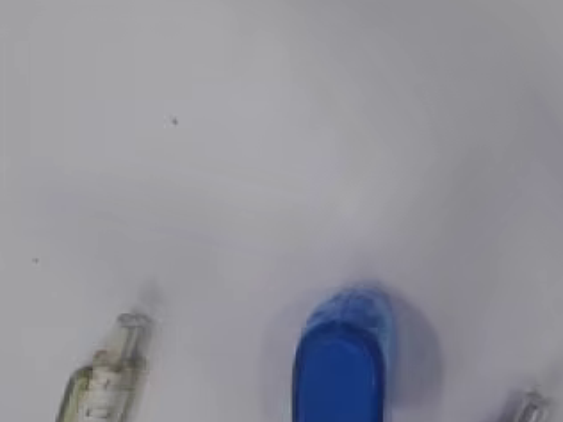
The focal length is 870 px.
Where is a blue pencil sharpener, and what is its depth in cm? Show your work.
Pixel: (344, 357)
Edge pixels: (292, 378), (388, 384)
Span in the image = sqrt((388 - 292)^2 + (384 - 378)^2) = 96 px
Actual span ≈ 1.9 cm
Distance = focal length * actual span / span in the image = 870 * 1.9 / 96 = 17.2 cm
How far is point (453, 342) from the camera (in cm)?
20.1
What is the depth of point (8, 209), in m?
0.21
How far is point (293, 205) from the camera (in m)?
0.20
